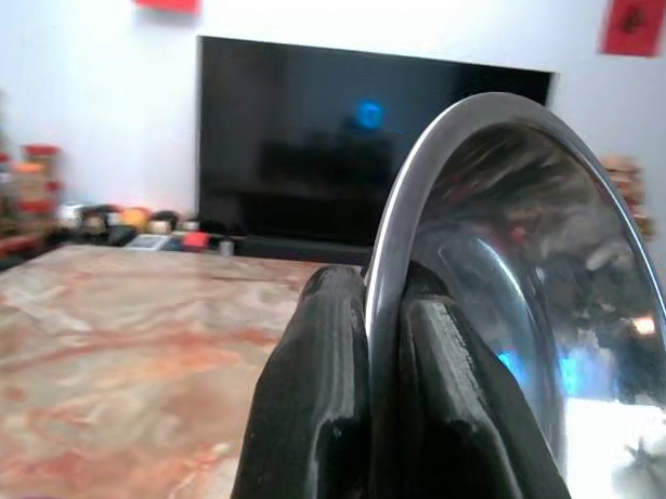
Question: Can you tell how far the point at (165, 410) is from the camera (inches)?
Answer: approx. 16.5 in

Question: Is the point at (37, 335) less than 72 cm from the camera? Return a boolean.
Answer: true

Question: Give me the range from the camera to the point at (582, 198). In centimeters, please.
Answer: approx. 16.8 cm

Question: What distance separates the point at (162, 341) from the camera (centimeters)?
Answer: approx. 54.7 cm

